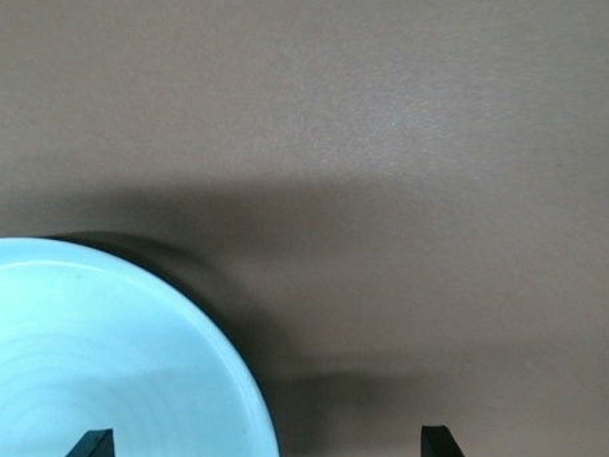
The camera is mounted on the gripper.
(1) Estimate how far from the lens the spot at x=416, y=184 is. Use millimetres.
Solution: Around 196 millimetres.
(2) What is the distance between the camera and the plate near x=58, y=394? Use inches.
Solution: Maybe 8.1 inches.
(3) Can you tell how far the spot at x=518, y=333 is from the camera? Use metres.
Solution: The spot at x=518, y=333 sits about 0.201 metres away.
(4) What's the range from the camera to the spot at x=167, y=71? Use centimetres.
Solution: About 19.3 centimetres from the camera.
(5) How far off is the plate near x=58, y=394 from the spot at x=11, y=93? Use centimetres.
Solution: Straight line: 11.9 centimetres.
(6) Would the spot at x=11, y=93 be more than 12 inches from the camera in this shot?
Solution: nope
